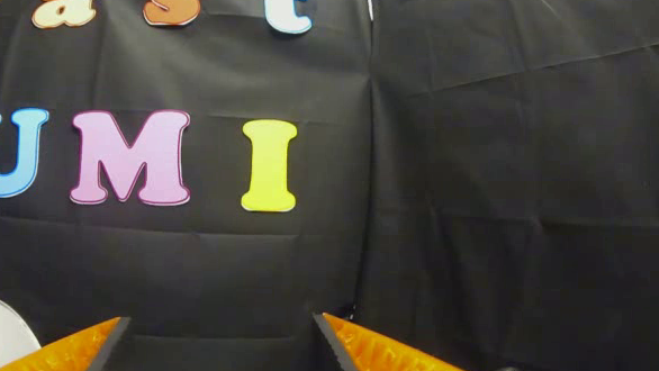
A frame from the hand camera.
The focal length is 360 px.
[request] how far away is the spot at pixel (32, 236) from the spot at pixel (448, 28)
1) 105 cm
2) 147 cm
3) 206 cm
[reply] 2
[request] 50 cm — is the spot at pixel (251, 358) closer than that to the camera?
1) No
2) Yes
[reply] 1
[request] If I'm looking through this camera, how far away is the spot at pixel (74, 326)?
1) 59 cm
2) 191 cm
3) 87 cm
4) 129 cm
[reply] 3
[request] what depth is the spot at pixel (358, 255) at
1) 249 cm
2) 57 cm
3) 120 cm
4) 520 cm
[reply] 3
